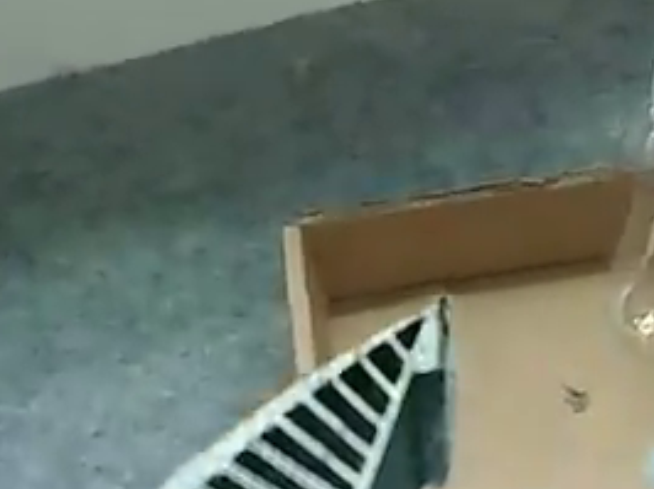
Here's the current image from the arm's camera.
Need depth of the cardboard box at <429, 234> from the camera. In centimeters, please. 36.7 centimeters
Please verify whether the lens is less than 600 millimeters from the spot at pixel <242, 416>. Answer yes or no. yes
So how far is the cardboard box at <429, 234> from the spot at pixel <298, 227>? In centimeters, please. 4.3 centimeters
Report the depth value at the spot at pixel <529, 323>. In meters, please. 0.360 meters
